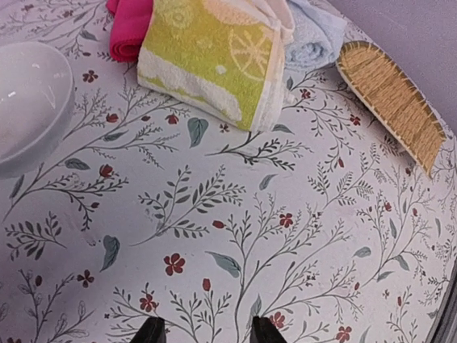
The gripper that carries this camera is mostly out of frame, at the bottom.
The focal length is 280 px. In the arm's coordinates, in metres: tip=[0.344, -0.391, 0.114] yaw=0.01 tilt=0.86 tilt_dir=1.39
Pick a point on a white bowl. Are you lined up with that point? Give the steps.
White bowl: at (13, 97)
Where the gripper would land if lowered straight down: (176, 314)
Offset right in the picture: about -0.156 m
Offset up in the picture: about 0.159 m
Picture right, in the arm's axes = (cos(yaw), sin(yaw)) = (cos(0.01), sin(0.01)) = (1.000, 0.010)
Picture up, in the arm's axes = (-sin(yaw), cos(yaw)) = (-0.010, 1.000)
Move = offset right * picture right + offset up * picture up = -0.156 * (1.000, 0.010) + 0.159 * (-0.010, 1.000) = (-0.158, 0.157) m
Target = tip + move = (0.344, -0.391) + (-0.158, 0.157) = (0.186, -0.234) m
Length of the move = sqrt((-0.158)^2 + 0.157^2) = 0.223 m
Lined up (within 0.02 m)? 0.223 >= 0.02, so no
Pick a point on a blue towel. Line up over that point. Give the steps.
Blue towel: at (315, 48)
Where the gripper would land if lowered straight down: (176, 314)
Offset right in the picture: about 0.146 m
Offset up in the picture: about 0.279 m
Picture right, in the arm's axes = (cos(yaw), sin(yaw)) = (cos(0.01), sin(0.01)) = (1.000, 0.010)
Picture up, in the arm's axes = (-sin(yaw), cos(yaw)) = (-0.010, 1.000)
Move = offset right * picture right + offset up * picture up = 0.146 * (1.000, 0.010) + 0.279 * (-0.010, 1.000) = (0.143, 0.280) m
Target = tip + move = (0.344, -0.391) + (0.143, 0.280) = (0.487, -0.111) m
Length of the move = sqrt(0.143^2 + 0.280^2) = 0.314 m
Already lined up (within 0.02 m)? 0.314 >= 0.02, so no
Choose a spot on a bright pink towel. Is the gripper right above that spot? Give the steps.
Bright pink towel: at (132, 14)
Where the gripper would land if lowered straight down: (176, 314)
Offset right in the picture: about -0.069 m
Offset up in the picture: about 0.280 m
Picture right, in the arm's axes = (cos(yaw), sin(yaw)) = (cos(0.01), sin(0.01)) = (1.000, 0.010)
Picture up, in the arm's axes = (-sin(yaw), cos(yaw)) = (-0.010, 1.000)
Move = offset right * picture right + offset up * picture up = -0.069 * (1.000, 0.010) + 0.280 * (-0.010, 1.000) = (-0.072, 0.279) m
Target = tip + move = (0.344, -0.391) + (-0.072, 0.279) = (0.272, -0.112) m
Length of the move = sqrt((-0.072)^2 + 0.279^2) = 0.288 m
Lined up (within 0.02 m)? 0.288 >= 0.02, so no
